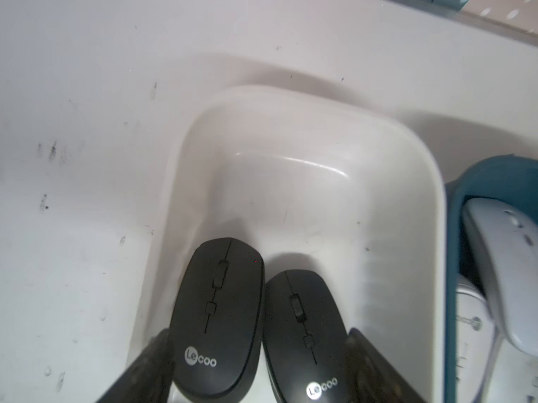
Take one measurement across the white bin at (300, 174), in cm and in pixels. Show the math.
Physical size ≈ 16.2 cm
Edges: (161, 215), (444, 267)
Size in pixels = √((444 − 161)² + (267 − 215)²) = 288 px
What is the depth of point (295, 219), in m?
0.196
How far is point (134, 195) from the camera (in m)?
0.186
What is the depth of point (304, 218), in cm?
19.7
